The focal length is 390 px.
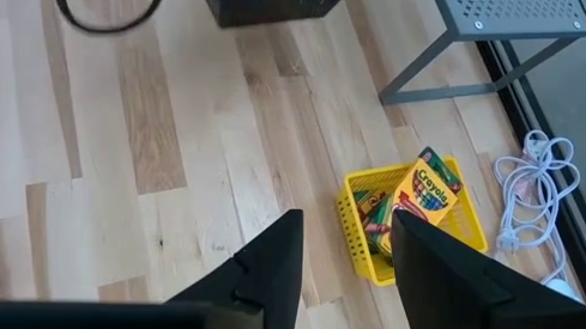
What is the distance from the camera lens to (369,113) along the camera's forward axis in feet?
1.640

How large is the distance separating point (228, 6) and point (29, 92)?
0.216 metres

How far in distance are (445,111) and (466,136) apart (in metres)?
0.048

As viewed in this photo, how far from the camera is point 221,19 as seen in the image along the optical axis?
44.9 centimetres

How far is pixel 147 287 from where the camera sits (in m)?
0.353

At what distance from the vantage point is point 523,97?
1.920ft

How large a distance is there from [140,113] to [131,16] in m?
0.119

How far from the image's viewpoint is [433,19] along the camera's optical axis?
603 mm

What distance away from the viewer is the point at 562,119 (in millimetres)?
2022

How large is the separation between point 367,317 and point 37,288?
30.5 cm

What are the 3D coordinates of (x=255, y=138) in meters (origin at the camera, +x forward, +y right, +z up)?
(0.436, -0.041, 0.030)

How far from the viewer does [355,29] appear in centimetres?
54.1

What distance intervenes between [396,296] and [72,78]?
16.05 inches

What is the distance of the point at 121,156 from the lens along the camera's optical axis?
383 mm

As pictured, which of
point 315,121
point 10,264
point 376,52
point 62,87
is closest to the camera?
point 10,264

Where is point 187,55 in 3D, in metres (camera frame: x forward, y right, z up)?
(0.441, -0.118, 0.123)

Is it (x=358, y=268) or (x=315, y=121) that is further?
(x=315, y=121)

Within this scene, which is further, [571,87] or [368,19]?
[571,87]

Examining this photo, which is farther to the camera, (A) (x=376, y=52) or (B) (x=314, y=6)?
(A) (x=376, y=52)

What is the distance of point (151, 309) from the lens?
0.035 meters

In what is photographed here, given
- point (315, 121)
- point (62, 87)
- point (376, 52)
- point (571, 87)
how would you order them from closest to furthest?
point (62, 87), point (315, 121), point (376, 52), point (571, 87)

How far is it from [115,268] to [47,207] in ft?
0.262

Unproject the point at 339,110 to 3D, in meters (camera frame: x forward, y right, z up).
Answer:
(0.485, 0.059, 0.068)
